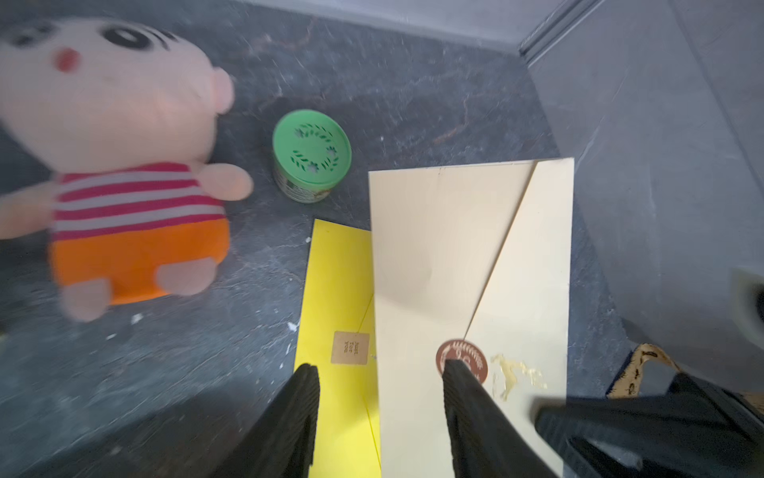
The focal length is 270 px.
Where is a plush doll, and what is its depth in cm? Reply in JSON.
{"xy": [123, 166], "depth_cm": 16.3}
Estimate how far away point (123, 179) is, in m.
0.161
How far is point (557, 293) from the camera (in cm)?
14.7
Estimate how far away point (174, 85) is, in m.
0.177
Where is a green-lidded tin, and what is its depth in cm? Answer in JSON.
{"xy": [312, 152], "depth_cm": 23.7}
